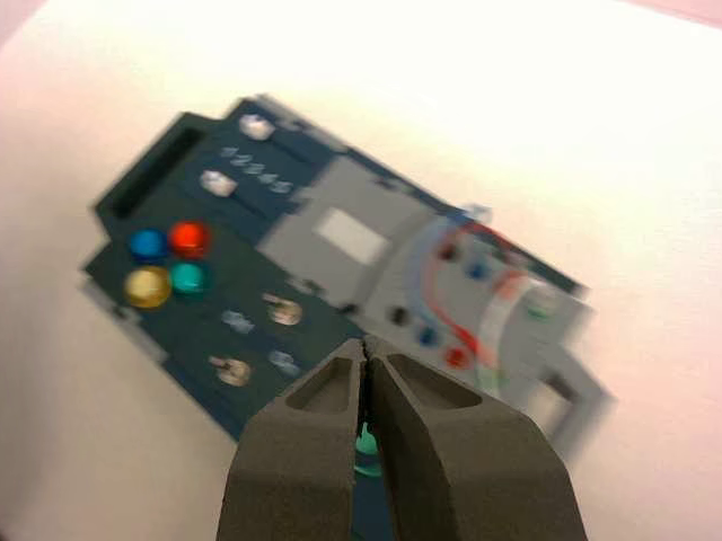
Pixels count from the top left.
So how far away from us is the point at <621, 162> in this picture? It's about 445 millimetres away.
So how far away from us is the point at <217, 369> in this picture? It's about 329 millimetres away.
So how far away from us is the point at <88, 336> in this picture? It's about 439 millimetres away.
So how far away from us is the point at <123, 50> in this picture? It's about 573 millimetres away.
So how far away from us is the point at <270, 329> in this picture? It's about 335 millimetres away.
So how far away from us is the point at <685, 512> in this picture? It's about 344 millimetres away.
